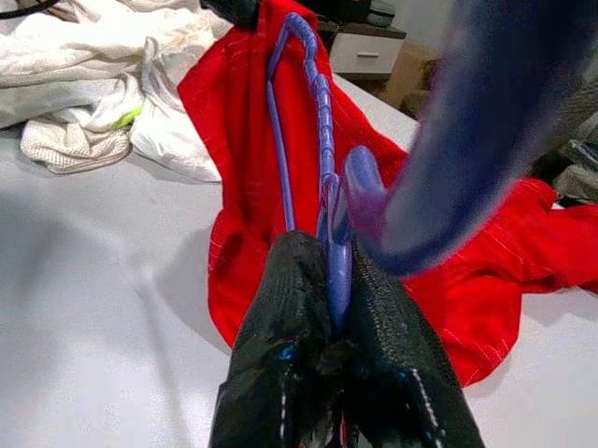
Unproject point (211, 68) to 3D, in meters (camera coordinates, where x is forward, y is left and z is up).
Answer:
(0.211, 0.049, 0.085)

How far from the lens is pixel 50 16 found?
45.4 centimetres

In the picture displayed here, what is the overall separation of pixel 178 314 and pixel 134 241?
0.078 meters

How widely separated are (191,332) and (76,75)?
1.049 ft

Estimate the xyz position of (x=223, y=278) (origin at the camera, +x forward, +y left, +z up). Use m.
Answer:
(0.247, 0.049, -0.038)

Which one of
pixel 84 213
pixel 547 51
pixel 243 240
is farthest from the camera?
pixel 84 213

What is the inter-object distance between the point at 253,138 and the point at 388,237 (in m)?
0.163

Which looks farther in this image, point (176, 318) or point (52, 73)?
point (52, 73)

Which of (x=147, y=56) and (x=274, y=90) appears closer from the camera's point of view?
(x=274, y=90)

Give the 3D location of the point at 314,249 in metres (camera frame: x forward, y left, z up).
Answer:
(0.075, -0.003, -0.006)

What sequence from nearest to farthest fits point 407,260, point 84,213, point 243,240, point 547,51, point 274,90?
point 547,51 → point 407,260 → point 274,90 → point 243,240 → point 84,213

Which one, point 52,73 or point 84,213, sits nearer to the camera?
point 84,213

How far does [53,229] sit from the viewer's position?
28.2 cm

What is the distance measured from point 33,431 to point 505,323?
0.299m

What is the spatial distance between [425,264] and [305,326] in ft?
0.069

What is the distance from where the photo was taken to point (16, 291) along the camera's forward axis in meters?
0.234

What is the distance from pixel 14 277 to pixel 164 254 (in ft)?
0.303

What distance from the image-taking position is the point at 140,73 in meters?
0.406

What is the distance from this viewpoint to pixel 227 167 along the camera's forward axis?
22.6cm

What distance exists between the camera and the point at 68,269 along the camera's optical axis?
10.07 inches

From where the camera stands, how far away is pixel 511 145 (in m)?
0.037

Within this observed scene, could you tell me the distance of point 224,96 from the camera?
21.6cm

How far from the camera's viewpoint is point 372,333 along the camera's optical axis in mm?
61
